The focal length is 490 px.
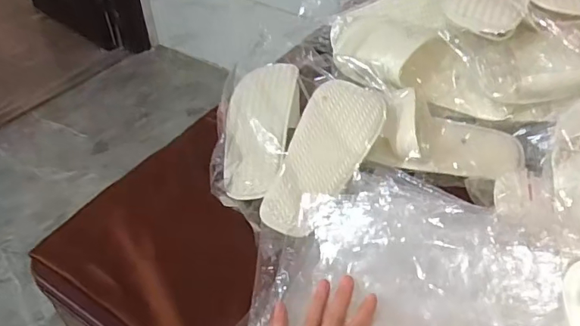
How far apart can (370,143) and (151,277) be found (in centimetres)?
30.3

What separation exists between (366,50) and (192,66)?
1.470m

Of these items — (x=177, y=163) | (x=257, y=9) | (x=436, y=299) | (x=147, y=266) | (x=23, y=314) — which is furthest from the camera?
(x=257, y=9)

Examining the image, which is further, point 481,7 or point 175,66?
point 175,66

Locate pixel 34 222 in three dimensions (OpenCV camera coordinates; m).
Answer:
(-0.803, 0.188, 1.528)

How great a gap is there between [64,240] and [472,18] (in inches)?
22.68

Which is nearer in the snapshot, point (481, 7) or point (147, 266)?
point (147, 266)

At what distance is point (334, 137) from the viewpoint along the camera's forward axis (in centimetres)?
61.2

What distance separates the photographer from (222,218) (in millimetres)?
557

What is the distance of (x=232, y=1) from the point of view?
1.987m

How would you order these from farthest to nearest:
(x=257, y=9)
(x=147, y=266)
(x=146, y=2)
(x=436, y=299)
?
(x=146, y=2)
(x=257, y=9)
(x=147, y=266)
(x=436, y=299)

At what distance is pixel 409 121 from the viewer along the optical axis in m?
0.639

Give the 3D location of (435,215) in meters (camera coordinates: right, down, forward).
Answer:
(0.147, 0.054, 0.488)

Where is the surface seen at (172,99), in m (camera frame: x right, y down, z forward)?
(-0.492, -0.265, 2.038)

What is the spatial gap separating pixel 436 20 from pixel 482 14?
0.307ft

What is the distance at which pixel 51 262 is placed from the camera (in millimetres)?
545

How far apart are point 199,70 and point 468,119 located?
154.9 cm

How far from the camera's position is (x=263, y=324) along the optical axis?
471 mm

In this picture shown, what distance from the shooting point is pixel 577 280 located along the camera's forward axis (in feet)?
1.436

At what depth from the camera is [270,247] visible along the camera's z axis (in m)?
0.533

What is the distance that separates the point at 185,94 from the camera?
2.048 m

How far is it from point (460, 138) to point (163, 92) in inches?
62.86

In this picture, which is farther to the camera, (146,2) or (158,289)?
(146,2)
